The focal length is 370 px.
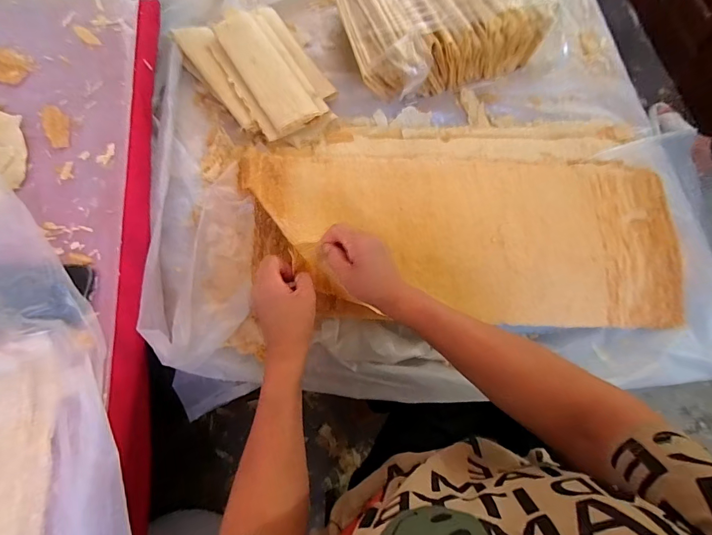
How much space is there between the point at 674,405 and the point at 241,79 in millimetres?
1357

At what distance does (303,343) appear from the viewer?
41.9 cm

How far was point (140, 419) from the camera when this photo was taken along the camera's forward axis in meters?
0.48

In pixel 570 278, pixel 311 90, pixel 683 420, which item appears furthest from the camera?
pixel 683 420

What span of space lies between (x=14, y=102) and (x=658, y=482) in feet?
2.84

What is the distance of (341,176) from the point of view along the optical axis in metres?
0.62

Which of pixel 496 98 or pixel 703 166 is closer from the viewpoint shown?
pixel 496 98

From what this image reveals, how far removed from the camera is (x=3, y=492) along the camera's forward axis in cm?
37.1

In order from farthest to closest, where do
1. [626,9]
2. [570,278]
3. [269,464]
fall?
[626,9] > [570,278] > [269,464]

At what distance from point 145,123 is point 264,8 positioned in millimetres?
359

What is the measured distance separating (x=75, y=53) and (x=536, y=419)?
2.635 ft

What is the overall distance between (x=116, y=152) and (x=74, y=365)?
0.960ft

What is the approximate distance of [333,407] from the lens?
38.28 inches

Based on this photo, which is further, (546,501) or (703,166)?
(703,166)

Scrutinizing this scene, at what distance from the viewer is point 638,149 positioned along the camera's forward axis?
0.68m

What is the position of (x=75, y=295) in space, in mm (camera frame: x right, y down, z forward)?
(-326, 33, 426)

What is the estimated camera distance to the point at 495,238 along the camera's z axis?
599mm

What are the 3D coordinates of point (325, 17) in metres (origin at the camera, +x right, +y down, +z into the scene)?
(-0.067, -0.536, 0.787)

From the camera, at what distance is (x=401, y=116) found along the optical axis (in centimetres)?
70.2

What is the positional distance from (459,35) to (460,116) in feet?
0.44

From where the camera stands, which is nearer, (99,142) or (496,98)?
(99,142)

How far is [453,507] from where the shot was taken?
276 mm

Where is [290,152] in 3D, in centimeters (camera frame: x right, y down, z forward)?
(-11.3, -19.9, 63.6)
